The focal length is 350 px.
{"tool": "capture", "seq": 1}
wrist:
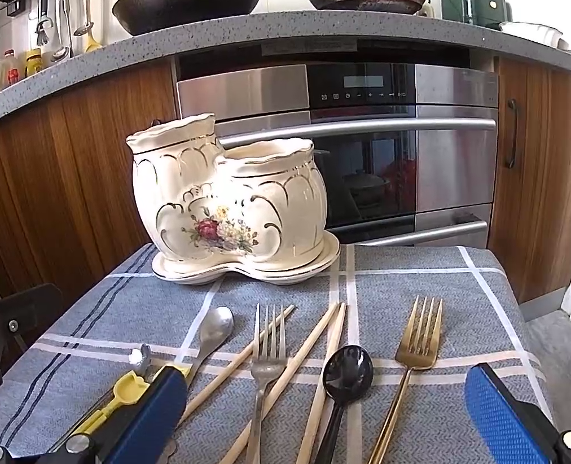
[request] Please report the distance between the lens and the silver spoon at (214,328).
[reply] 0.267 m.
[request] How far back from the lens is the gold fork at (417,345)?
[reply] 0.214 m.
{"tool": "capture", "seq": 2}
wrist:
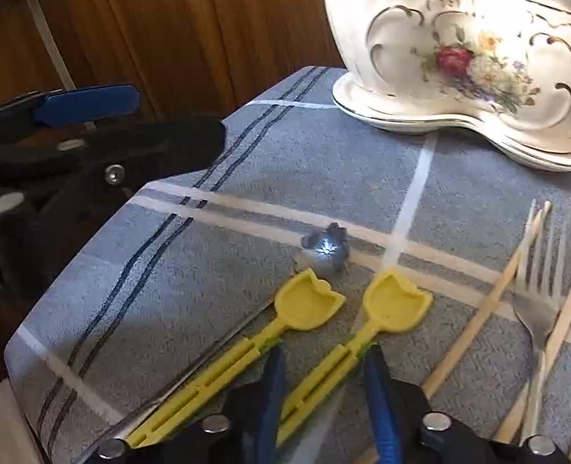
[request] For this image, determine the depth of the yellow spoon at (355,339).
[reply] 0.127 m.
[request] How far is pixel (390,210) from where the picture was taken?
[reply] 0.172 m.
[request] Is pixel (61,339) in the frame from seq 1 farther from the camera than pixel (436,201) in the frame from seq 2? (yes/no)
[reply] Yes.
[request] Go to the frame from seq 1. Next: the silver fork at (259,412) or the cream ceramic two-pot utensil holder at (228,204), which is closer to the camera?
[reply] The silver fork.
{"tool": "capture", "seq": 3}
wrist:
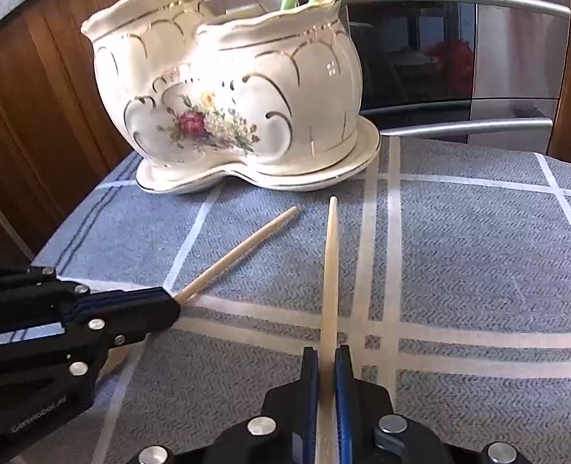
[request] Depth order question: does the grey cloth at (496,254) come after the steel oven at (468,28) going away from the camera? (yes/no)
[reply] No.
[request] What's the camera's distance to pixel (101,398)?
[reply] 0.149 m.
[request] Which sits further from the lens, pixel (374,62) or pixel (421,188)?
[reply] Pixel (374,62).
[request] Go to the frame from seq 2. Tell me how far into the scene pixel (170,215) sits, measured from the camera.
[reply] 0.207 m.
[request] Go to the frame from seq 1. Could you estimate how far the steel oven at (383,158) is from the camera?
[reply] 0.587 m.
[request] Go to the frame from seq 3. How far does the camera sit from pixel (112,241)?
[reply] 0.244 m.
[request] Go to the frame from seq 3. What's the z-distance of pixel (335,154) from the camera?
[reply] 0.204 m.
